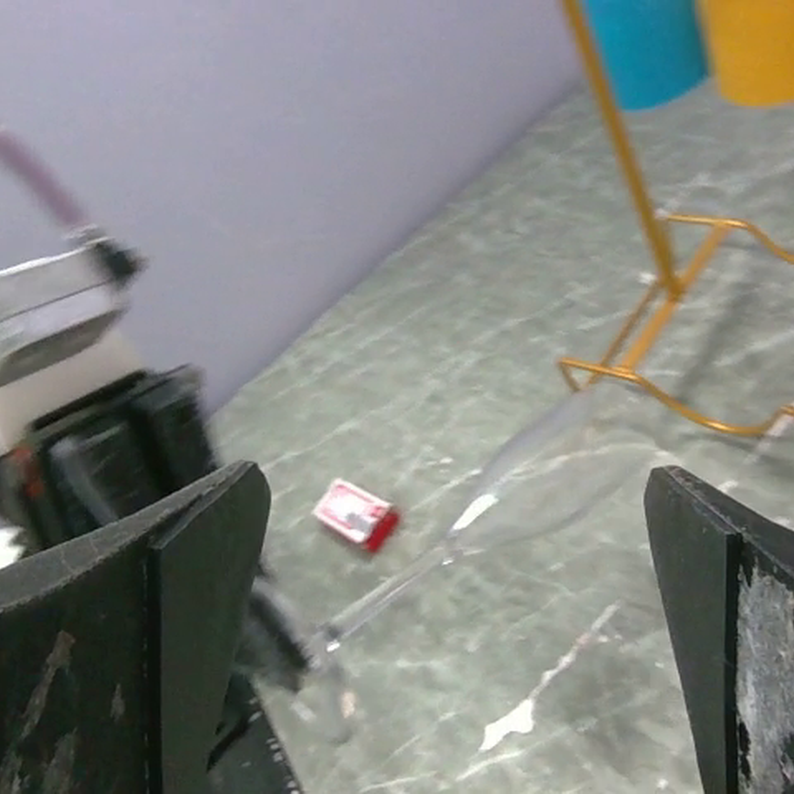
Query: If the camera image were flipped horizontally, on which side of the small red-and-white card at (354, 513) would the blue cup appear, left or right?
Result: left
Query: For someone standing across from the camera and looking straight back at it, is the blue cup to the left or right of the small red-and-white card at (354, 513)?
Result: left
